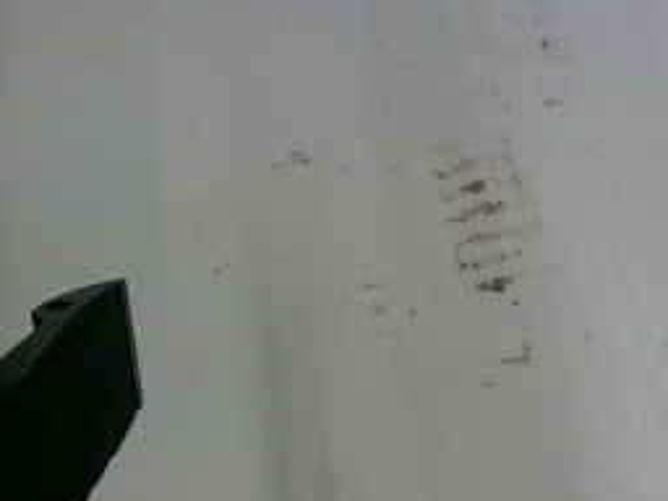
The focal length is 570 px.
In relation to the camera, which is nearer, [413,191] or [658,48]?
[413,191]

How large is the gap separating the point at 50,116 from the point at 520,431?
23.8cm

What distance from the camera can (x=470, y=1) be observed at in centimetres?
27.5

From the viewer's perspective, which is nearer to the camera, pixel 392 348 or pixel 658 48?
pixel 392 348

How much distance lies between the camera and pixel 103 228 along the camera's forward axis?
0.765 ft

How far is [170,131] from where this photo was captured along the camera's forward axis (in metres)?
0.24

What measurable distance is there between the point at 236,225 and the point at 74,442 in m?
0.17

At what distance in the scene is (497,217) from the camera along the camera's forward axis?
0.26m

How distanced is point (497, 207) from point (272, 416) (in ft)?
0.44

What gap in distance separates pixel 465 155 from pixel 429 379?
4.04 inches

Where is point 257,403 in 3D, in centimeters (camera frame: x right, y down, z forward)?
(-3.1, 6.1, 22.7)

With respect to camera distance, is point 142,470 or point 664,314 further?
point 664,314

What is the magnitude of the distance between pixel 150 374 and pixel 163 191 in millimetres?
75

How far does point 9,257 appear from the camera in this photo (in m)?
0.23

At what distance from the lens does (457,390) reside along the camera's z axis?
237 millimetres

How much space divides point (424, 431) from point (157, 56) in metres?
0.20

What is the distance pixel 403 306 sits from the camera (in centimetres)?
24.2

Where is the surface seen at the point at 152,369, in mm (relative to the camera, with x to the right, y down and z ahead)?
(-72, 47, 225)

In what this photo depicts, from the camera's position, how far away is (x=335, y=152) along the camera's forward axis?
25.2 centimetres

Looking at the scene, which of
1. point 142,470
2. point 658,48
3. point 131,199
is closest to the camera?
point 142,470

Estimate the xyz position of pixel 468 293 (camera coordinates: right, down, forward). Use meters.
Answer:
(0.059, 0.019, 0.247)

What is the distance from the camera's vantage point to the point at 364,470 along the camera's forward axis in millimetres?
226

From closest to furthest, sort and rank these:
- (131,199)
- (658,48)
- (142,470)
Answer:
(142,470) → (131,199) → (658,48)
